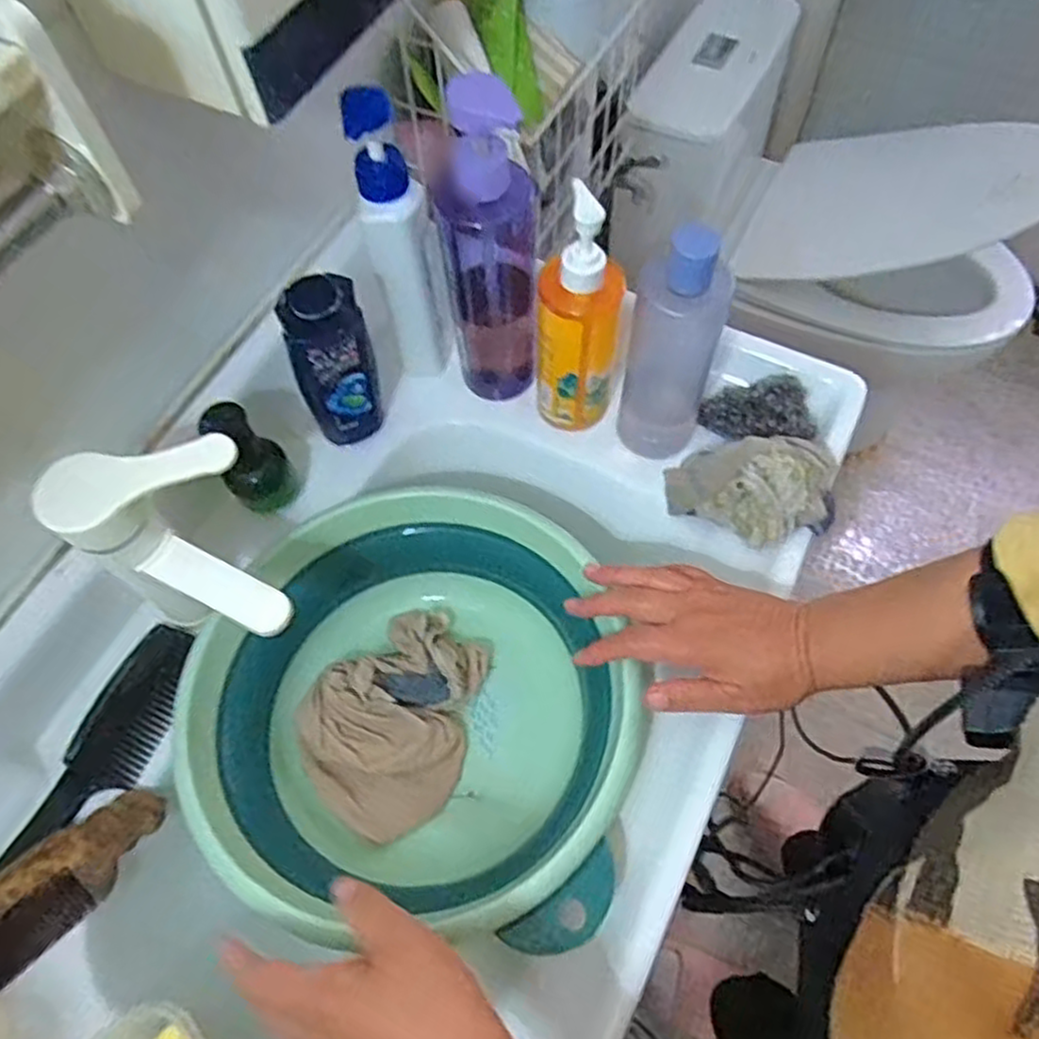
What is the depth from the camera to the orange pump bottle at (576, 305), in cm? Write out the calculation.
Edge pixels: (580, 180), (580, 430)
Physical size across the line of sight ≈ 18.9 cm
Apparent size = 430 − 180 = 250 px
Focal length ≈ 730 px
Depth = focal length × physical size ÷ apparent size = 730 × 18.9 ÷ 250 = 55.2 cm
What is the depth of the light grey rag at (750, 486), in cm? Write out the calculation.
Edge pixels: (664, 489), (832, 489)
Physical size across the line of sight ≈ 12.7 cm
Apparent size = 832 − 664 = 168 px
Depth = focal length × physical size ÷ apparent size = 730 × 12.7 ÷ 168 = 55.2 cm
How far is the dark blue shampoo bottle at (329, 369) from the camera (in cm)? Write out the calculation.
Edge pixels: (308, 274), (357, 443)
Physical size across the line of sight ≈ 13.5 cm
Apparent size = √((357 − 308)² + (443 − 274)²) = 176 px
Depth = focal length × physical size ÷ apparent size = 730 × 13.5 ÷ 176 = 56.0 cm
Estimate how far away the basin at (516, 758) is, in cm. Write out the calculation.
Edge pixels: (172, 724), (649, 724)
Physical size across the line of sight ≈ 35.2 cm
Apparent size = 649 − 172 = 477 px
Depth = focal length × physical size ÷ apparent size = 730 × 35.2 ÷ 477 = 53.9 cm
